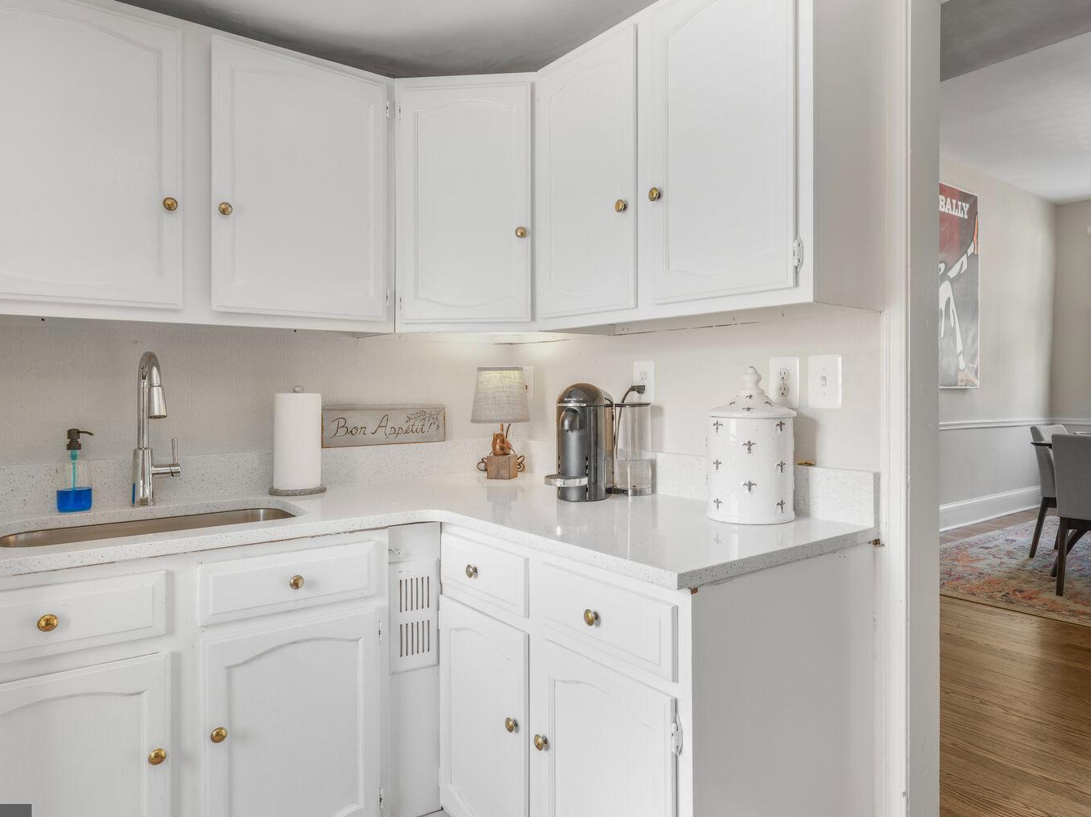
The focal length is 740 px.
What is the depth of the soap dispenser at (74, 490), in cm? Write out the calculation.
Opposite edges: (74, 427), (74, 512)
True size ≈ 21.3 cm
Apparent size = 512 - 427 = 85 px
Depth = focal length × true size / apparent size = 740 × 21.3 / 85 = 185.4 cm
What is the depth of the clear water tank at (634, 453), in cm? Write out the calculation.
Opposite edges: (634, 400), (634, 495)
True size ≈ 26.9 cm
Apparent size = 495 - 400 = 95 px
Depth = focal length × true size / apparent size = 740 × 26.9 / 95 = 209.5 cm
